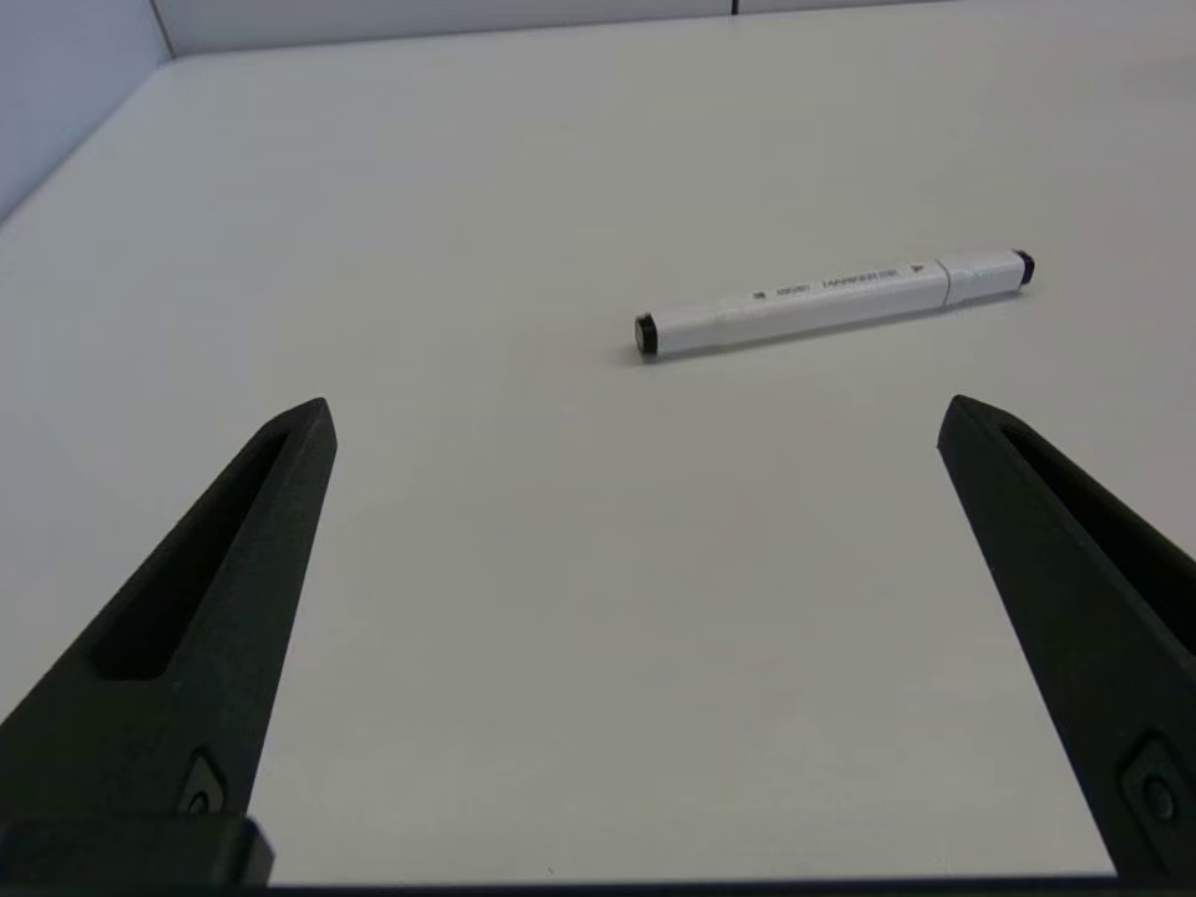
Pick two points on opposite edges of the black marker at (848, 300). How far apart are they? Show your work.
Physical span ≈ 15.6 cm
Endpoints: (635, 339), (1035, 267)
Apparent span = sqrt((1035 - 635)^2 + (339 - 267)^2) = 406 px
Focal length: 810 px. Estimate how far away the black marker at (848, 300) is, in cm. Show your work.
Distance = focal length * physical span / apparent span = 810 * 15.6 / 406 = 31.1 cm
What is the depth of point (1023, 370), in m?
0.276
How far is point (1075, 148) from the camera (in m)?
0.394
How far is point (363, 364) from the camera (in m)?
0.303
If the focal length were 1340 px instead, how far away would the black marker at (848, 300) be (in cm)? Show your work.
Distance = focal length * physical span / apparent span = 1340 * 15.6 / 406 = 51.5 cm
